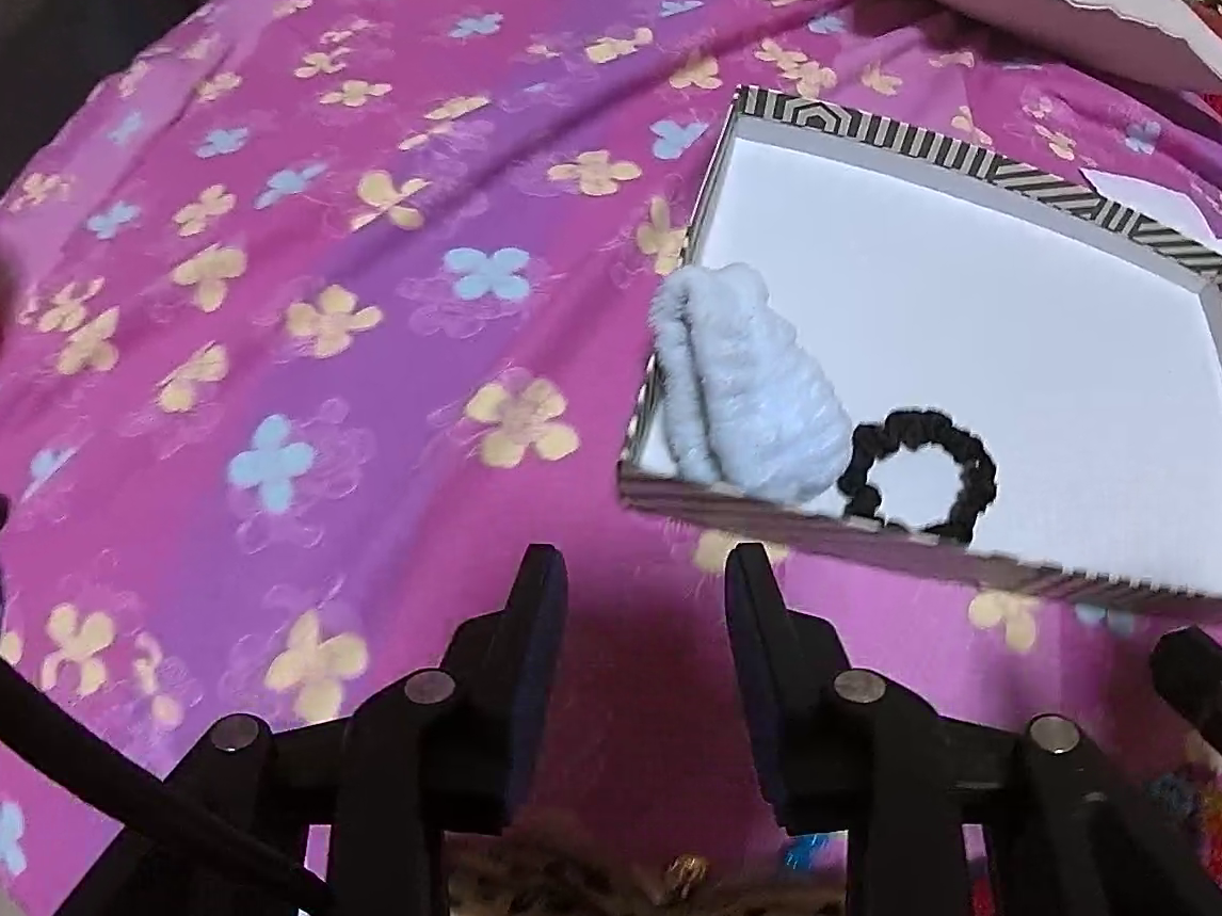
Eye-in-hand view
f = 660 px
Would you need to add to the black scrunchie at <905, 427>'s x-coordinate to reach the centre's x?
no

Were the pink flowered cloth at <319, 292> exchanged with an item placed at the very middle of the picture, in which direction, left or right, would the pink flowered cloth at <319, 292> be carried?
right

